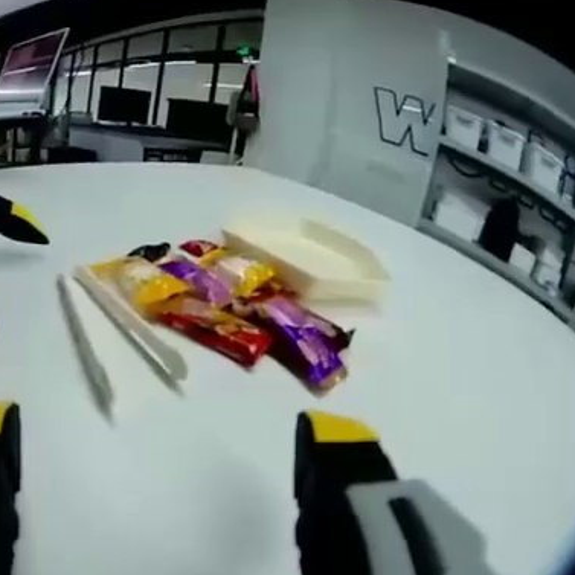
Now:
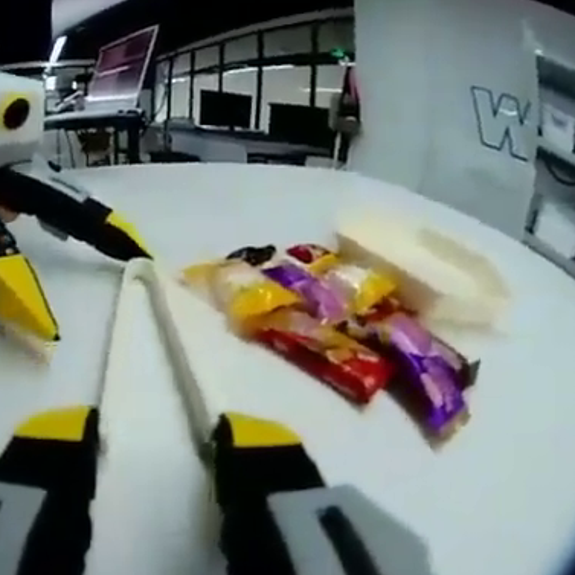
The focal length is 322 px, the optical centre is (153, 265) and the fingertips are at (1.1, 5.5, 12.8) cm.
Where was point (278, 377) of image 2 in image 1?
[178, 349]
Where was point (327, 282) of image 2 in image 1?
[214, 273]
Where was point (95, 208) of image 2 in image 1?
out of view
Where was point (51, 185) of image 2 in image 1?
out of view
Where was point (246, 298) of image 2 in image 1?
[147, 288]
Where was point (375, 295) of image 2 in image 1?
[258, 281]
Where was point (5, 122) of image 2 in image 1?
out of view
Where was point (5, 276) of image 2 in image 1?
out of view
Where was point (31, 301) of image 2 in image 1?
out of view
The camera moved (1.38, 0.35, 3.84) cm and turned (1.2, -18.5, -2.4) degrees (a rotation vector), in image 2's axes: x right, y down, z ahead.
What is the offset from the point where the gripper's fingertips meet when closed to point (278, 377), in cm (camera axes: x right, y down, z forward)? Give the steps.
Same point in image 1: (178, 349)
Lens distortion: too large to triangulate
Depth by eye ≈ 14.4 cm
Right of the camera ≈ 6.1 cm
Down from the camera ≈ 5.5 cm
From the fingertips = (right, down, depth) - fingertips = (6.1, 5.5, 14.4) - (1.1, 5.5, 12.8) = (5.0, 0.0, 1.6) cm
Would the fingertips close on that exact spot? no
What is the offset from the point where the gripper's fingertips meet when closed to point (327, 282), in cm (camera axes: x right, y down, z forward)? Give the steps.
Same point in image 1: (214, 273)
Lens distortion: too large to triangulate
Depth by eye ≈ 20.9 cm
Right of the camera ≈ 12.5 cm
Down from the camera ≈ 1.2 cm
From the fingertips = (right, down, depth) - fingertips = (12.5, 1.2, 20.9) - (1.1, 5.5, 12.8) = (11.4, -4.3, 8.1) cm
Would the fingertips close on that exact spot? no
